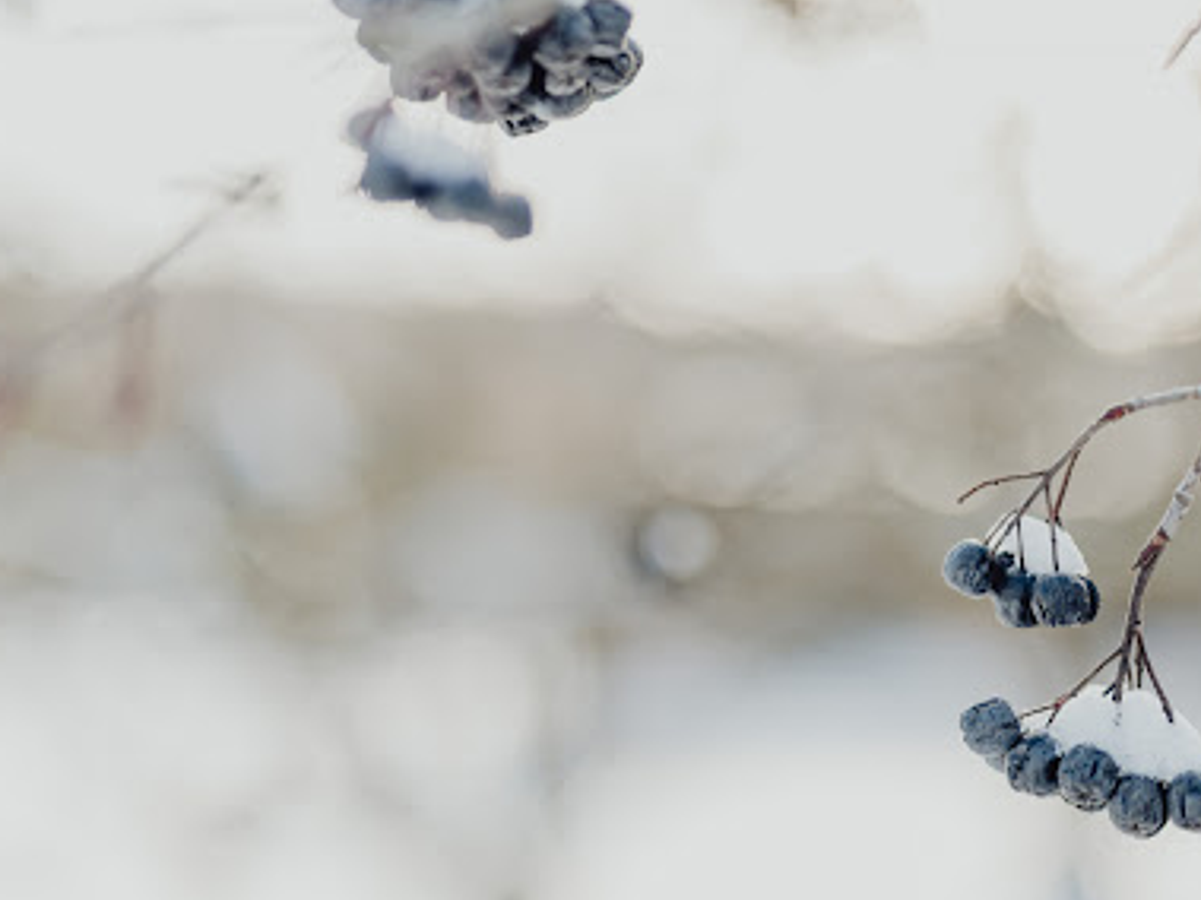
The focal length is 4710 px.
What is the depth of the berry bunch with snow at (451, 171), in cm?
58.0
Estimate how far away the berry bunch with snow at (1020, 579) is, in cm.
60.1
